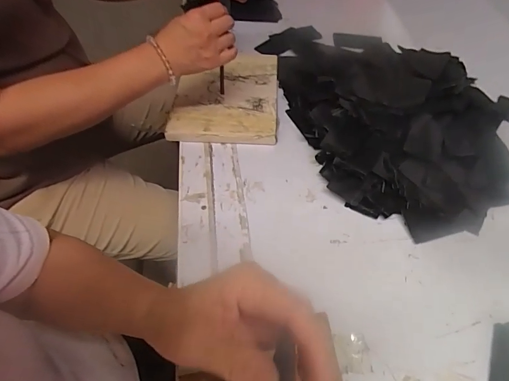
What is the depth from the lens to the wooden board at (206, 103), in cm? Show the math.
Edges: (166, 124), (277, 124)
Physical span across the view ≈ 21.3 cm
Span in the image = 277 − 166 = 111 px
Focal length ≈ 350 px
Distance from the camera = focal length × physical span ÷ span in the image = 350 × 21.3 ÷ 111 = 67.2 cm
